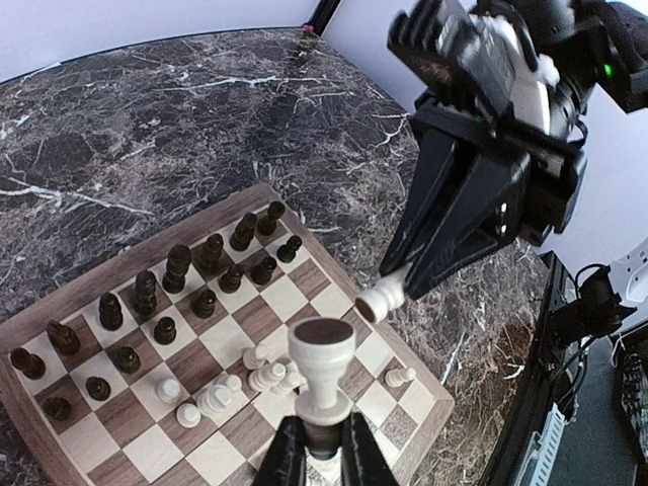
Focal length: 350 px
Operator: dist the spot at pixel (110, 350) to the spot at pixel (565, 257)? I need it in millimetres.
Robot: roughly 783 millimetres
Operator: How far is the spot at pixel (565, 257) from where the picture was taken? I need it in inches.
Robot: Looks like 23.8 inches.
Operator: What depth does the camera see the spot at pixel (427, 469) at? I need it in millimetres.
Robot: That's 272 millimetres.
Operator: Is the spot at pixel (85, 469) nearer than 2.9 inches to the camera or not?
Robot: no
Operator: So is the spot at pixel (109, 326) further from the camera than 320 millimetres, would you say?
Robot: no
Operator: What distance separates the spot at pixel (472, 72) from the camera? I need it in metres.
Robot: Maybe 0.093 metres.
